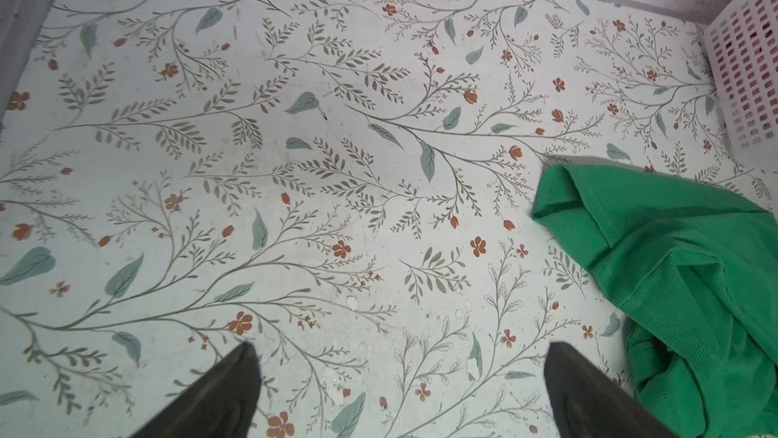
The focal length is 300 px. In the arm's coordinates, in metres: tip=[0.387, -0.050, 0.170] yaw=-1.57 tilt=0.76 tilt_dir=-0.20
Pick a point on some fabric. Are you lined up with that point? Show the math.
Fabric: pixel (680, 249)
Where the gripper would land, going straight down: (366, 312)
Offset right in the picture ≈ 0.275 m
Offset up in the picture ≈ 0.046 m
Picture right, in the arm's axes = (cos(yaw), sin(yaw)) = (cos(-1.57), sin(-1.57)) = (0.001, -1.000)
Picture up, in the arm's axes = (-sin(yaw), cos(yaw)) = (1.000, 0.001)
Move = offset right × picture right + offset up × picture up = 0.275 × (0.001, -1.000) + 0.046 × (1.000, 0.001) = (0.046, -0.275) m
Goal = tip + move = (0.387, -0.050) + (0.046, -0.275) = (0.433, -0.325) m
Length of the move = √(0.046² + (-0.275)²) = 0.279 m
Lined up (within 0.02 m)? 0.279 ≥ 0.02, so no
